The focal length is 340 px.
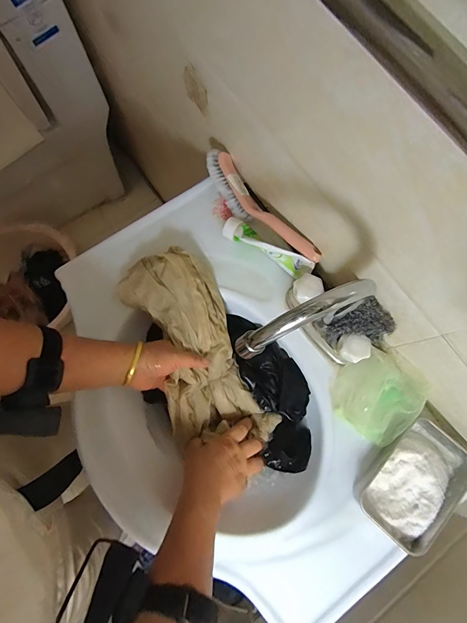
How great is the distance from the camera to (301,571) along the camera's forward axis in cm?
44.7

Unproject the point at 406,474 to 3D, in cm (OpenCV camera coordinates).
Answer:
(23.2, 21.9, 45.9)

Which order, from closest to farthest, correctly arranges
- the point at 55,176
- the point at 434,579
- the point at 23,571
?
1. the point at 23,571
2. the point at 434,579
3. the point at 55,176

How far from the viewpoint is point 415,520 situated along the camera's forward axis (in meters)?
0.43

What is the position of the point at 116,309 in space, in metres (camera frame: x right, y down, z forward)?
(-0.186, -0.003, 0.541)

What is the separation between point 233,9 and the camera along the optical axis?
880 millimetres

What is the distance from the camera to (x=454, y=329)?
34.7cm

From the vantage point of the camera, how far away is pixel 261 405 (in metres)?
0.54

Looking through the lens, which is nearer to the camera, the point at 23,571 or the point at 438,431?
the point at 23,571

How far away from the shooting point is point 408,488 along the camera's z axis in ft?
1.49

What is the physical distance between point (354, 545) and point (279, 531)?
102mm

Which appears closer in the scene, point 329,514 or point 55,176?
point 329,514

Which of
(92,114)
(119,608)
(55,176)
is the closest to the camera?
(119,608)

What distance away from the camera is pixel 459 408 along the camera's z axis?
0.43 m

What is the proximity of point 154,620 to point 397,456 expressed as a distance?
340mm

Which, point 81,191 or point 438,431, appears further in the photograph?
point 81,191

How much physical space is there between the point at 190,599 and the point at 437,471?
1.127 ft

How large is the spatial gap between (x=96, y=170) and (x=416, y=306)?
117.9 cm

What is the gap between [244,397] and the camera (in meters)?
0.53

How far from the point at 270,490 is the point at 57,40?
1009 millimetres

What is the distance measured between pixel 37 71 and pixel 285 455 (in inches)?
39.75

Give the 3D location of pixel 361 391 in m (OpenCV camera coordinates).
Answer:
(0.180, 0.113, 0.482)

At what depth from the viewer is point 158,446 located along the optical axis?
1.659 ft
